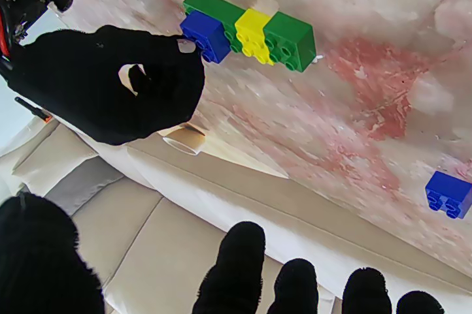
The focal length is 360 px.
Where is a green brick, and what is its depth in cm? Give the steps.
Pixel: (288, 32)
Opposite edges: (264, 32), (315, 53)
Apparent size = √((315 − 264)² + (53 − 32)²) = 55 px
Real size ≈ 4.0 cm
Distance from the camera = focal length × real size ÷ apparent size = 360 × 4.0 ÷ 55 = 26.2 cm
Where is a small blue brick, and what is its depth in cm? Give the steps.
Pixel: (448, 189)
Opposite edges: (443, 208), (456, 178)
Apparent size = √((456 − 443)² + (208 − 178)²) = 33 px
Real size ≈ 2.7 cm
Distance from the camera = focal length × real size ÷ apparent size = 360 × 2.7 ÷ 33 = 29.5 cm
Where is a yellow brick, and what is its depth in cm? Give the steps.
Pixel: (250, 25)
Opposite edges: (252, 9), (255, 57)
Apparent size = √((255 − 252)² + (57 − 9)²) = 48 px
Real size ≈ 3.5 cm
Distance from the camera = focal length × real size ÷ apparent size = 360 × 3.5 ÷ 48 = 26.2 cm
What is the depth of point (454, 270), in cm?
47.2
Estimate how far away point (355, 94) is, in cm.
27.9
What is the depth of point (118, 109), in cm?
27.8
